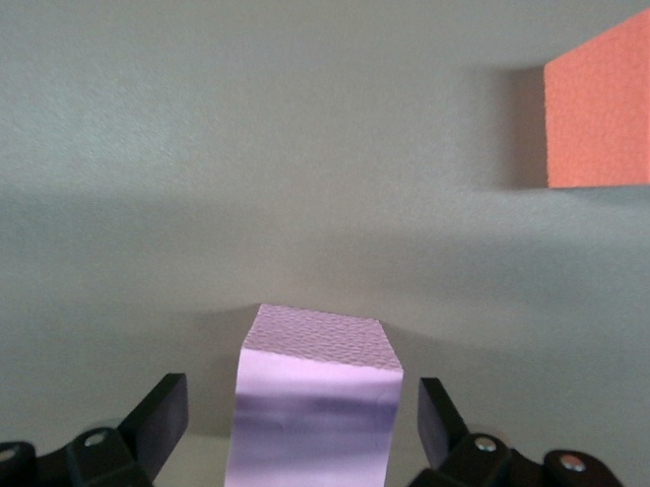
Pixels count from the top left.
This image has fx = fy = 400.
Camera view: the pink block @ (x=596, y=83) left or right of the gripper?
right
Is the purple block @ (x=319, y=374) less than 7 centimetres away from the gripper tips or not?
yes
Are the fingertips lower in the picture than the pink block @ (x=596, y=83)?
yes
